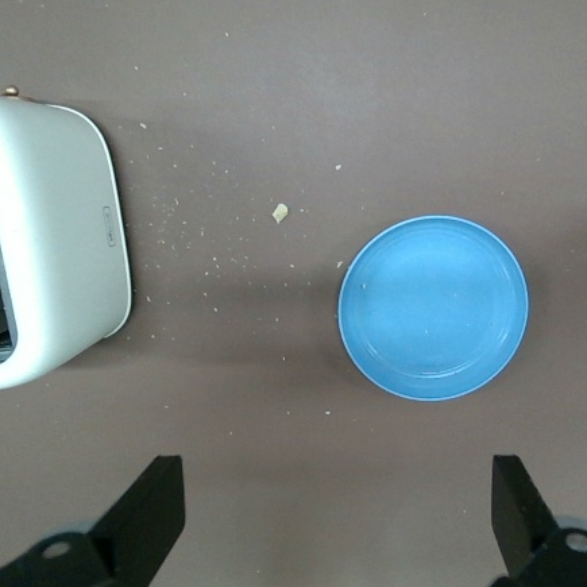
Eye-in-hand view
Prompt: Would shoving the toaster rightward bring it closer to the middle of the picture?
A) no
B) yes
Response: B) yes

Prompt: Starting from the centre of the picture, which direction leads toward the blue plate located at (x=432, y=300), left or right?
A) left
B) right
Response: B) right

